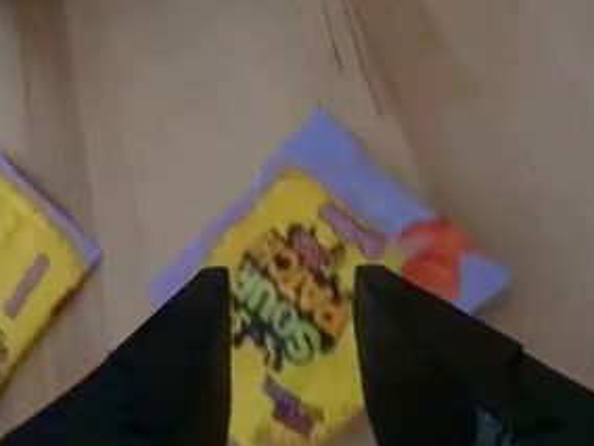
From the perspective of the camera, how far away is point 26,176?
10.21 inches

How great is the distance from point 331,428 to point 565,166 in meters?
0.09

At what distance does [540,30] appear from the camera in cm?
19.2

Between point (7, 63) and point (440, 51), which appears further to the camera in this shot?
point (7, 63)

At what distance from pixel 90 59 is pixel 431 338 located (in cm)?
21.7

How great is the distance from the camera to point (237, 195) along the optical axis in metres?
0.22

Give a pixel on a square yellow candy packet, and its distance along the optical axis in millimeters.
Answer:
(306, 296), 185 millimeters

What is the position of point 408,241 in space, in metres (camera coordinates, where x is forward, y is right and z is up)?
(0.179, 0.028, -0.005)

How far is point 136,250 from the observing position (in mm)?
229

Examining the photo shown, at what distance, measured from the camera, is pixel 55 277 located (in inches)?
9.26

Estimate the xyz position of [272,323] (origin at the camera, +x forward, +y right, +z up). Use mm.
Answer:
(188, -7, -27)

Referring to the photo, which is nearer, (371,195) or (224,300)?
(224,300)

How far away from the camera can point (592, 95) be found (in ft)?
0.60

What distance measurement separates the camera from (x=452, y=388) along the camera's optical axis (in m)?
0.07

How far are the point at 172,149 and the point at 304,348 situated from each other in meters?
0.09

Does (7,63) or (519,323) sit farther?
(7,63)

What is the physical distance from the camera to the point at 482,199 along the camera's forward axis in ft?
0.62

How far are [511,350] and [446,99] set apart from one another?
0.13 meters
